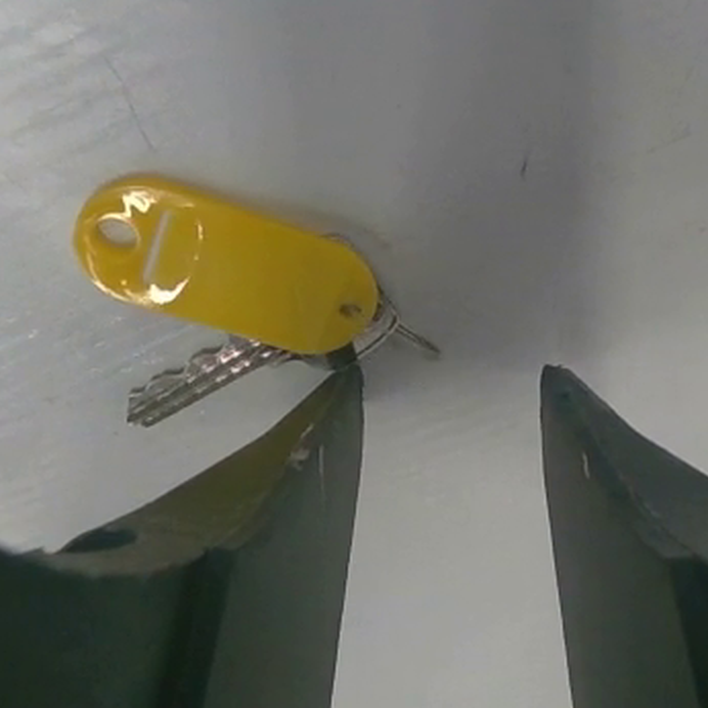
In a left-to-right scan of the image, is the bare silver key at x=215, y=367 met before or after the midpoint? Before
To centre the bare silver key at x=215, y=367, which direction would be counterproductive to pan, right or left? Right
A hand reaching in from which edge of the photo is less likely to knock the yellow tag at x=164, y=244, right or left? Right
